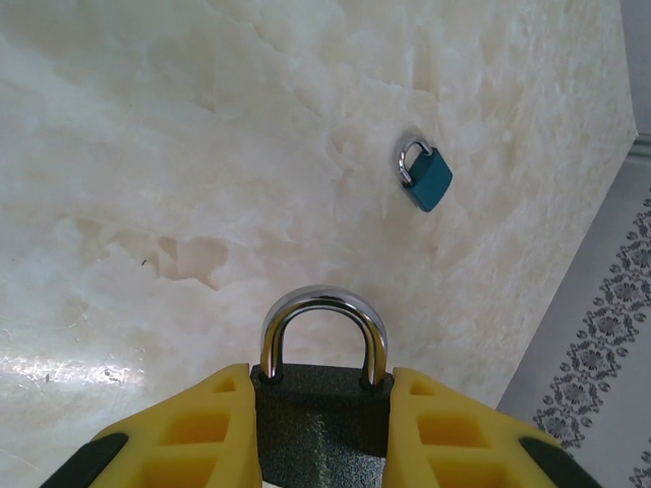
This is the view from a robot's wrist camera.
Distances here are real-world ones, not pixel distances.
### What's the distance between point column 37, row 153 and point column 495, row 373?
about 591 millimeters

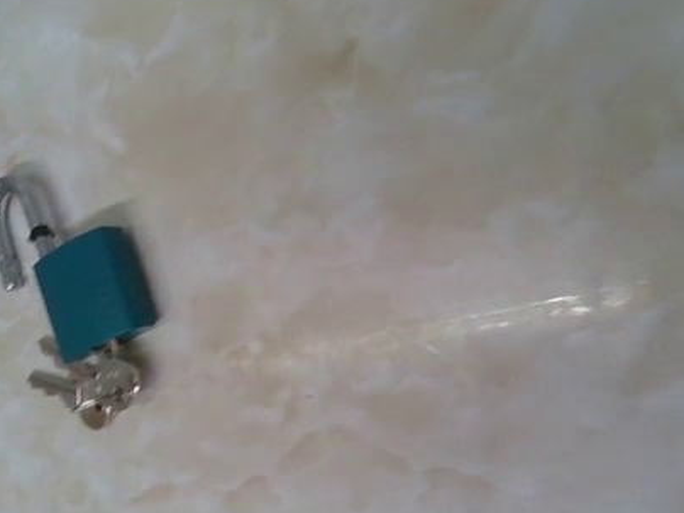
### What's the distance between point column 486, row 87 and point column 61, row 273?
about 145 millimeters

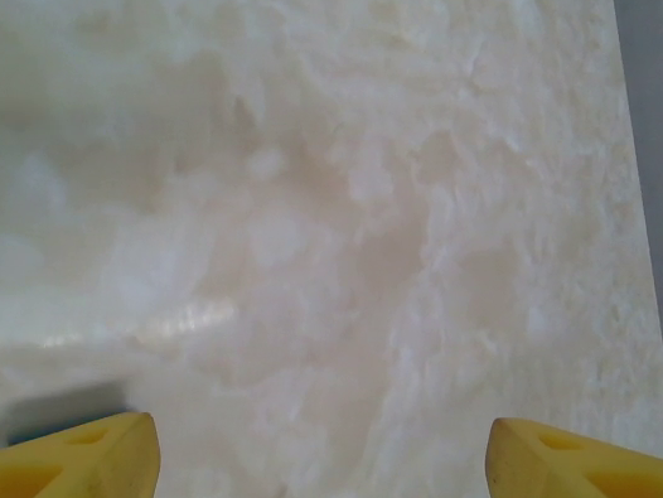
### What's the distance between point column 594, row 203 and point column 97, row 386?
about 350 millimeters

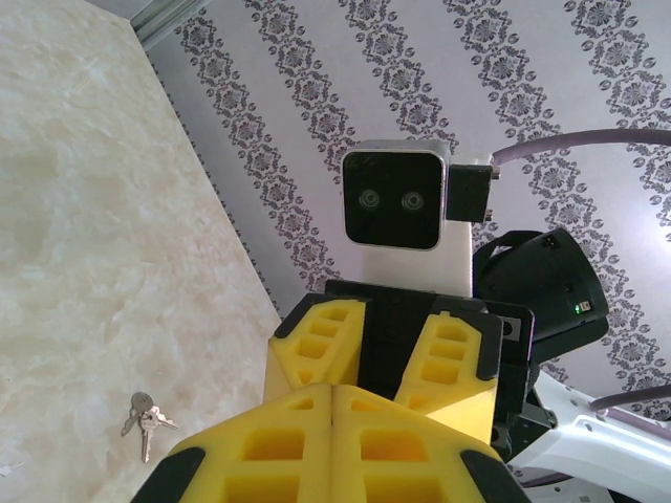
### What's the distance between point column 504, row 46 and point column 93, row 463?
about 697 millimeters

